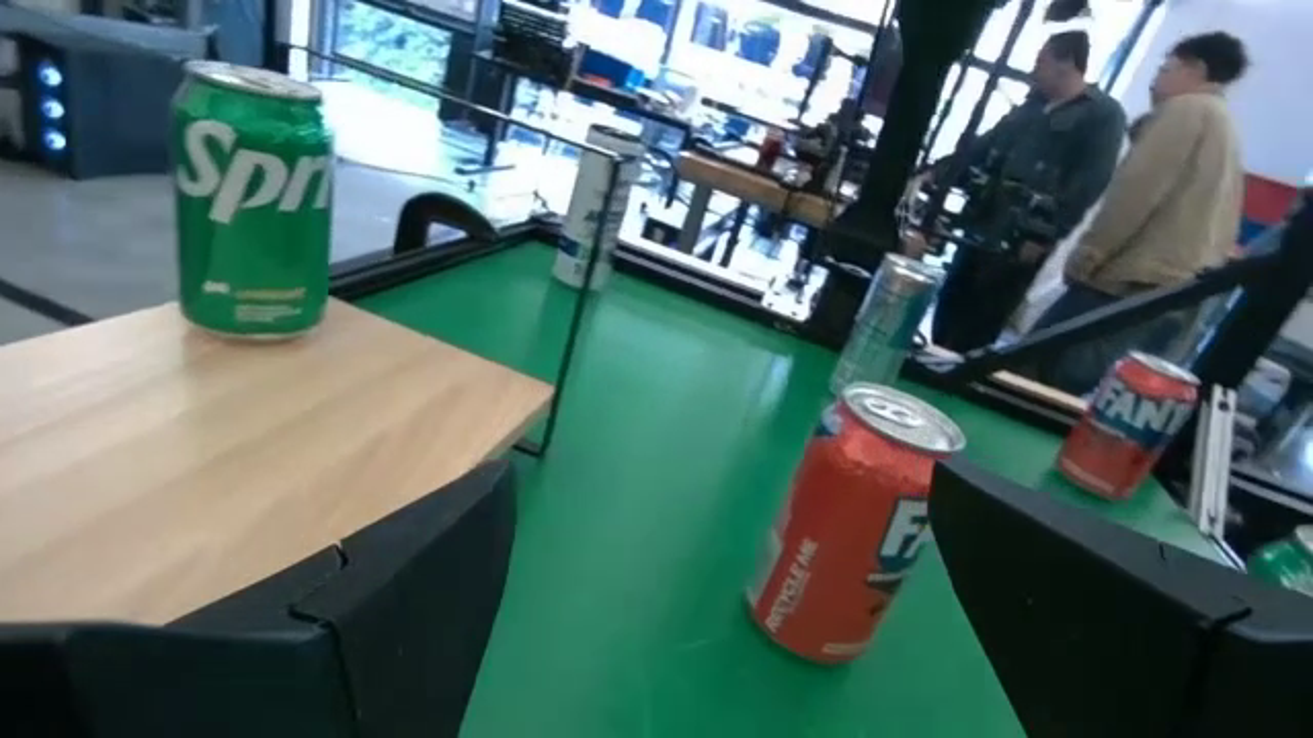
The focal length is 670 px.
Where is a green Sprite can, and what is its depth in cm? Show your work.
Location: (253, 140)
Edges: (252, 68), (252, 337)
Apparent size = 337 - 68 = 269 px
True size ≈ 12.6 cm
Depth = focal length * true size / apparent size = 670 * 12.6 / 269 = 31.4 cm
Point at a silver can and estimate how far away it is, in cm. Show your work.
Location: (905, 283)
Edges: (857, 316), (911, 341)
Apparent size = sqrt((911 - 857)^2 + (341 - 316)^2) = 60 px
True size ≈ 5.2 cm
Depth = focal length * true size / apparent size = 670 * 5.2 / 60 = 58.1 cm
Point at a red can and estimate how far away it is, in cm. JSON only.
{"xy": [850, 534], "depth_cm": 29.0}
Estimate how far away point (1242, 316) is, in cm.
64.5
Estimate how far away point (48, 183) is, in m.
2.527
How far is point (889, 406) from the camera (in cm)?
30.4
